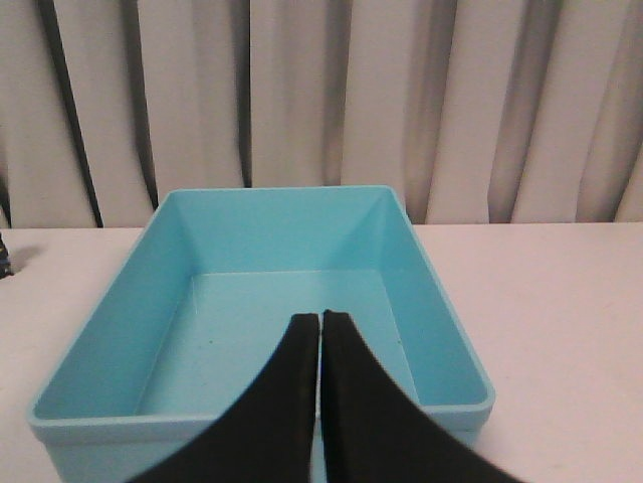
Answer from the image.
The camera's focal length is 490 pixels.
Q1. How much farther off is the surface at <636, 165> than the surface at <310, 275> (inches)?
A1. 4.7 inches

